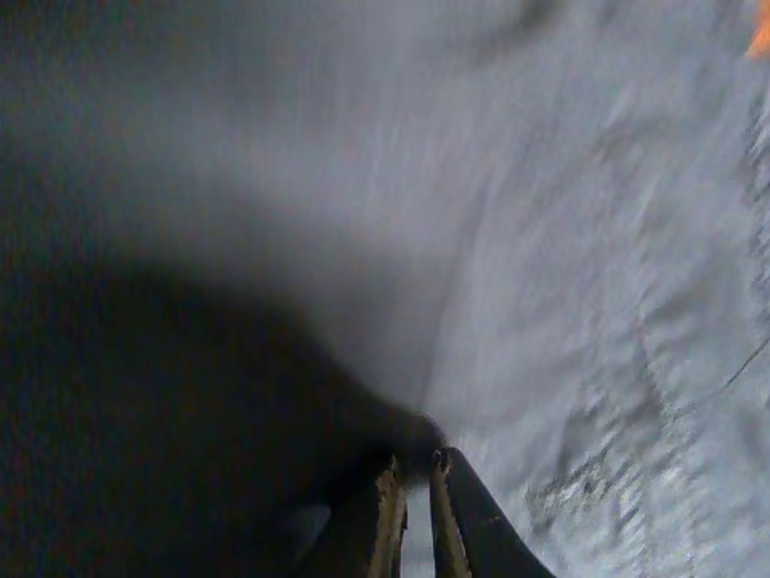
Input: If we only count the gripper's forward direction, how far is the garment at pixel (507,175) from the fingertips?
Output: 5.1 centimeters
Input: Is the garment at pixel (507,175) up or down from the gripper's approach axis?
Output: up
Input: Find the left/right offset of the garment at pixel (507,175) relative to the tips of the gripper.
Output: 2.2 centimeters right
